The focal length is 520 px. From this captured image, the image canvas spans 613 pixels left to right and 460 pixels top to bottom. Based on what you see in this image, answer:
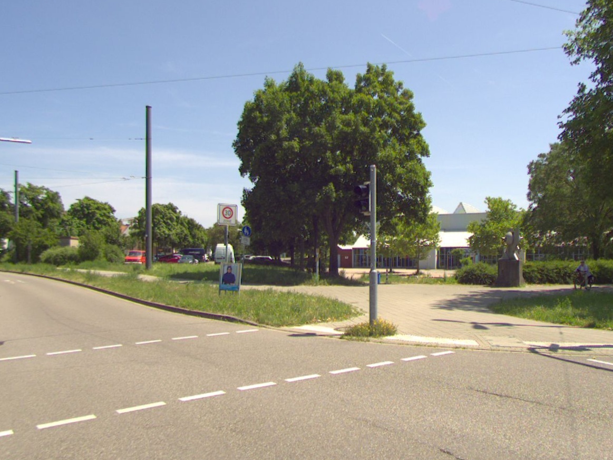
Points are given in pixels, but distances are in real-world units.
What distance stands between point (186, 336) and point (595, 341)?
303 inches

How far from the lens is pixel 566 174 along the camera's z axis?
1784 inches

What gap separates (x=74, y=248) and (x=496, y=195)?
5383cm

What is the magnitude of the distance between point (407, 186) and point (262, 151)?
27.2ft

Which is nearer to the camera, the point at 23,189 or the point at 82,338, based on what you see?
the point at 82,338

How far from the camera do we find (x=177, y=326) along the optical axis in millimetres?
11160

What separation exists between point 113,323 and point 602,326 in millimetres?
11427

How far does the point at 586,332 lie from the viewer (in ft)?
34.9

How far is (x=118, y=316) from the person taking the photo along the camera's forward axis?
13.4 m

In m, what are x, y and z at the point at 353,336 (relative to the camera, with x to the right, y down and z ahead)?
(0.88, 1.90, 9.58)

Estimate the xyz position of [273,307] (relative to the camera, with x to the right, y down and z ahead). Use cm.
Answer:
(-76, 175, 1217)

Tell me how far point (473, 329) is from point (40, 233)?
67.6 meters

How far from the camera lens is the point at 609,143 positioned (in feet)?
73.1

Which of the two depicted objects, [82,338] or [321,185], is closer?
[82,338]

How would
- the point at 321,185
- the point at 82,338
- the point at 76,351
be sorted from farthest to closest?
1. the point at 321,185
2. the point at 82,338
3. the point at 76,351

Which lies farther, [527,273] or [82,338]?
[527,273]

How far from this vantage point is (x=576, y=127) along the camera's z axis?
24071 mm

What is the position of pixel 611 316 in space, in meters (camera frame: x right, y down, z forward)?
(7.59, 2.08, 12.82)

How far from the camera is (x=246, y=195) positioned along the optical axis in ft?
104

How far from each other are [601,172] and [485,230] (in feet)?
161

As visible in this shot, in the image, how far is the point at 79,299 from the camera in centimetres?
1881

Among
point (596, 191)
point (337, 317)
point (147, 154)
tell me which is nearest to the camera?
point (337, 317)

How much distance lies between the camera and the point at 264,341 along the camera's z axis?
9277mm
